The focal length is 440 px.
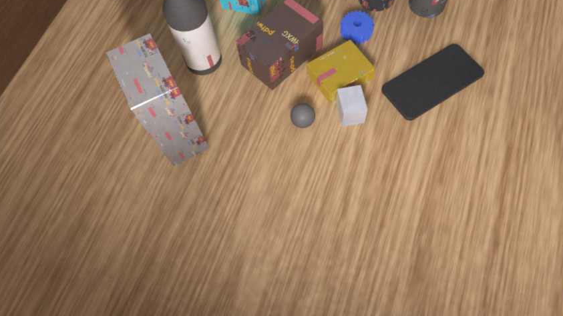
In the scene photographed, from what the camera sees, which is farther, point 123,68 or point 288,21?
point 288,21

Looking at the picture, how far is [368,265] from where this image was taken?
61.1 cm

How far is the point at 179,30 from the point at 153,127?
16.7 cm

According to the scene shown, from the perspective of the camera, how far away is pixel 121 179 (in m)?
0.688

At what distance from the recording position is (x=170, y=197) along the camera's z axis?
670 mm

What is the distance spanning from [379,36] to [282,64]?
19.1 cm

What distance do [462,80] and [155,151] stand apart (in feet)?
1.669

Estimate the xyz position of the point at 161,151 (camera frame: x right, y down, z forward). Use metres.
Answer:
(-0.193, -0.010, 0.703)

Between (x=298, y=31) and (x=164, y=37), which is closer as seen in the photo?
(x=298, y=31)

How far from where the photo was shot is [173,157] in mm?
668

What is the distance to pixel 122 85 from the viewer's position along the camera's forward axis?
540mm

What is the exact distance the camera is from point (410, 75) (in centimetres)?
72.1

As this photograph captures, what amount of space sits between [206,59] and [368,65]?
10.43 inches

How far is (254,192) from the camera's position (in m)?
0.665

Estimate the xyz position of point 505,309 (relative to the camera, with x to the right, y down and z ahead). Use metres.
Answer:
(0.296, 0.201, 0.577)

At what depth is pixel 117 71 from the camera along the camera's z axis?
550 millimetres

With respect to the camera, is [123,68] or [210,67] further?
[210,67]
